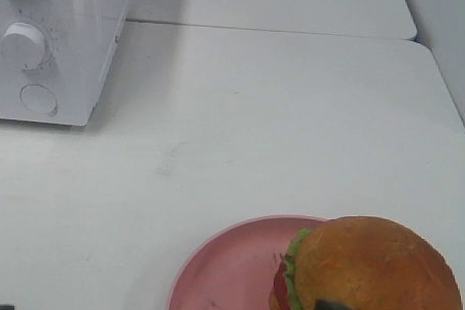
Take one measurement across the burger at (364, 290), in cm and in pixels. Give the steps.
Real size: about 12.0 cm
Edge pixels: (270, 294), (457, 288)
Apparent size = sqrt((457 - 270)^2 + (294 - 288)^2) = 187 px
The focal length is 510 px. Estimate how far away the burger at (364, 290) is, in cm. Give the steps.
Distance from the camera = focal length * real size / apparent size = 510 * 12.0 / 187 = 32.7 cm
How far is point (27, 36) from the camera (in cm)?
44.0
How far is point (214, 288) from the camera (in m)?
0.412
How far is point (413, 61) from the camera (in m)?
0.649
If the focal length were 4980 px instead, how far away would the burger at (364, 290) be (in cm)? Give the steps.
Distance from the camera = focal length * real size / apparent size = 4980 * 12.0 / 187 = 319.6 cm
